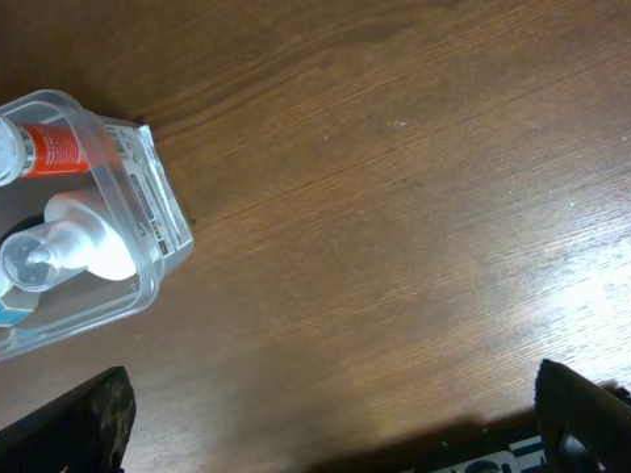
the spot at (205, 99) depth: 319 millimeters
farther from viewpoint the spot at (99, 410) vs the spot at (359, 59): The spot at (359, 59)
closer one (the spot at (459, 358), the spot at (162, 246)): The spot at (162, 246)
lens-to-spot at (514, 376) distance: 343 millimeters
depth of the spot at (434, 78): 300 millimeters
